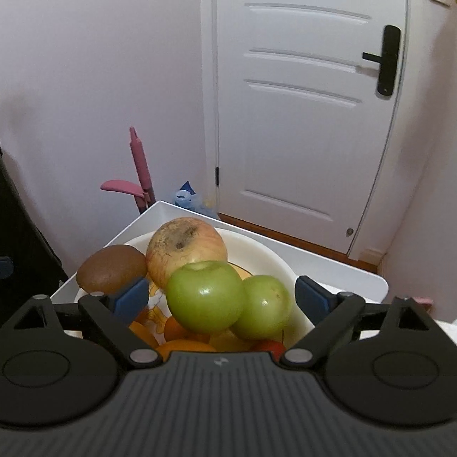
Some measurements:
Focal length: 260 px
**Question:** Would you say the smooth green round apple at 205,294 is narrower than 20 millimeters?
**Answer:** no

**Question:** I need the image direction: is the fruit-filled cream ceramic bowl at 250,257 up or down from the orange round fruit at 148,335 in this shot?
**Answer:** up

**Question:** in this photo, which way does the orange round fruit at 148,335 have to slide to end up at the fruit-filled cream ceramic bowl at 250,257: right or left?
**Answer:** right

**Question:** The fruit-filled cream ceramic bowl at 250,257 is fixed in place. Closer to the camera or farther from it: which way does the smooth green round apple have to go to reach it?
**Answer:** farther

**Question:** Relative to the camera, is the orange round fruit at 148,335 closer or farther than the fruit-filled cream ceramic bowl at 250,257?
**Answer:** closer

